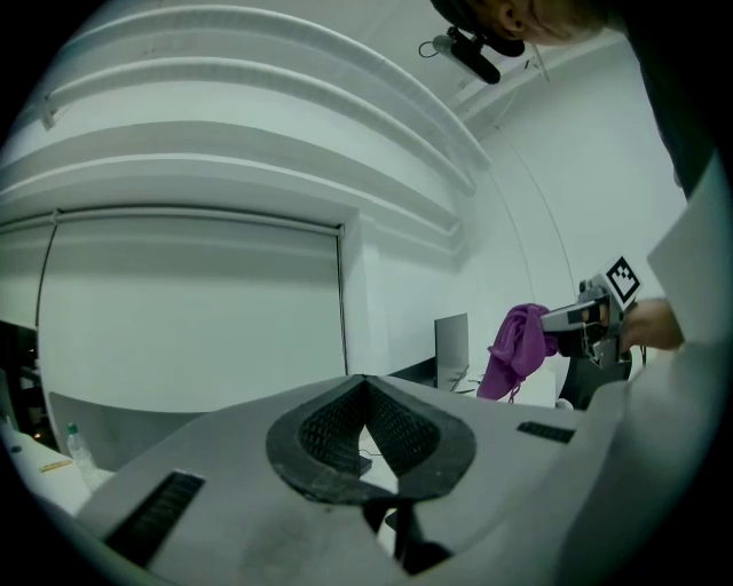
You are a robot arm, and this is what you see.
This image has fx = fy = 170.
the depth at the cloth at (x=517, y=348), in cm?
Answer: 20.6
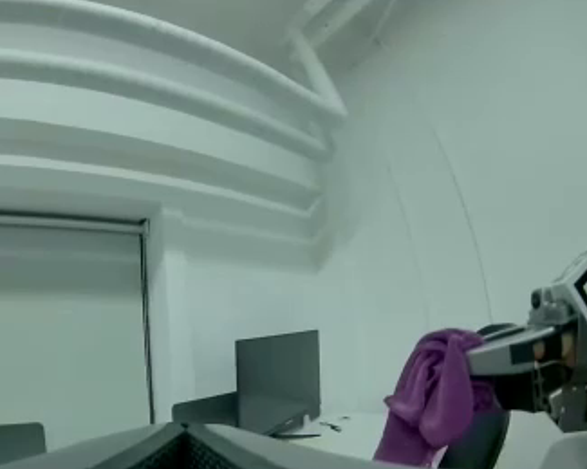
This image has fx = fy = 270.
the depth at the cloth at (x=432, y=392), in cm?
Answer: 25.2
